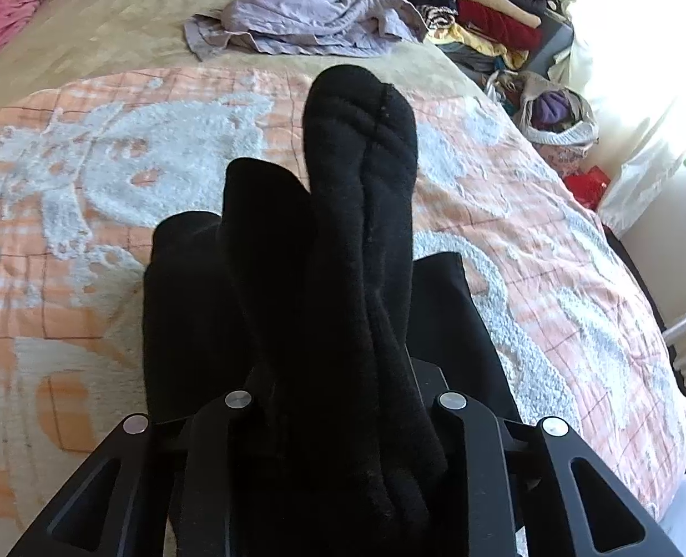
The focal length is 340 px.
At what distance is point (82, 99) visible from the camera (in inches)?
11.12

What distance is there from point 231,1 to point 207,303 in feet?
2.00

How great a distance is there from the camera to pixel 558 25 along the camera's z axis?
3.541 feet

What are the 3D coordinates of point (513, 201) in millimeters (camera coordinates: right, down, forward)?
(219, -96, 392)

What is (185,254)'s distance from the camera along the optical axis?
17.4 centimetres

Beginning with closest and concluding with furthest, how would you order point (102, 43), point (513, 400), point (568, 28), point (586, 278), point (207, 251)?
1. point (207, 251)
2. point (513, 400)
3. point (586, 278)
4. point (102, 43)
5. point (568, 28)

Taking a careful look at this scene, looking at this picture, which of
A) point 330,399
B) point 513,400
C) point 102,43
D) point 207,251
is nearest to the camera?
point 330,399

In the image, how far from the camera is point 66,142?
0.822ft

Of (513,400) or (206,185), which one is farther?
(206,185)

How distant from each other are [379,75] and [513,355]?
0.50 meters

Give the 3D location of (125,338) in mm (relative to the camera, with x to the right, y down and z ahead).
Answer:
(-140, 41, 186)

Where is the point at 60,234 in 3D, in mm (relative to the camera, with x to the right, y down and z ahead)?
(-227, -31, 204)

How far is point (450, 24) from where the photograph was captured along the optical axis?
1103 mm

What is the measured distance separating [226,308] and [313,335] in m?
0.10

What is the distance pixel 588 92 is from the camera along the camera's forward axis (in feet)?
3.76

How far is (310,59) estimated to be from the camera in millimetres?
484

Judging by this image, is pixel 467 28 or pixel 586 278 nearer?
pixel 586 278

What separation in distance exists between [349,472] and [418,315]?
0.17 metres

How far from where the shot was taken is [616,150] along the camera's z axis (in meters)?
1.11

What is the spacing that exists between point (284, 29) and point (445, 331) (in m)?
0.55

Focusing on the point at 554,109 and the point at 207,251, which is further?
the point at 554,109

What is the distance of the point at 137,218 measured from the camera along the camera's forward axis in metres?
0.24

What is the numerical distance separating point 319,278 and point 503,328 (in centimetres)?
24.5
